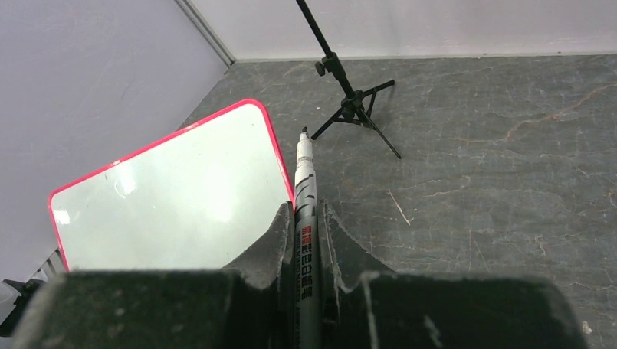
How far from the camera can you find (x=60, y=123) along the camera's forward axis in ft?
2.714

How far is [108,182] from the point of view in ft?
1.572

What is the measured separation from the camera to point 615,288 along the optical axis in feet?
1.005

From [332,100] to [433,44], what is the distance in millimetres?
219

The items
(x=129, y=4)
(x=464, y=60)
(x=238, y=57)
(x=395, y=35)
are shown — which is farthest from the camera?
(x=238, y=57)

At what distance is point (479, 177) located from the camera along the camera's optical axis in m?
0.435

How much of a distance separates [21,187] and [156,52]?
1.583 feet

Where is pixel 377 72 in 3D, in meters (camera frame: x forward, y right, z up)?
(0.669, 0.140, 0.208)

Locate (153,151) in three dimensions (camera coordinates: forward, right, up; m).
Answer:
(0.441, -0.205, 0.031)

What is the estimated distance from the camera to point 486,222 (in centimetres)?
39.7

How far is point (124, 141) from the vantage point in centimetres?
93.9

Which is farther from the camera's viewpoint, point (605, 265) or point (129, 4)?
point (129, 4)

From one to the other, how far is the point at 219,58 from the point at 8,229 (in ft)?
2.390

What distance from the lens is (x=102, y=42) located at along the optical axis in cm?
84.9

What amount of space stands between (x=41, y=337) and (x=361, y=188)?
498 millimetres

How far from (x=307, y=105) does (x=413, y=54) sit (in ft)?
0.776

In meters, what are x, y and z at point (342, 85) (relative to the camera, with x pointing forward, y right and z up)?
(0.523, 0.055, 0.141)

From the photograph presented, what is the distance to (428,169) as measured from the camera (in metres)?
0.479

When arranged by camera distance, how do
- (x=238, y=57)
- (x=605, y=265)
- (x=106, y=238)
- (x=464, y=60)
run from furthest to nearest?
(x=238, y=57) > (x=464, y=60) > (x=106, y=238) > (x=605, y=265)

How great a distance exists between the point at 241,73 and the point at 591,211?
0.870m

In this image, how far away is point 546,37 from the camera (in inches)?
19.57

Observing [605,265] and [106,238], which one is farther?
[106,238]

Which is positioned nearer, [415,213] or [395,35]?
[415,213]
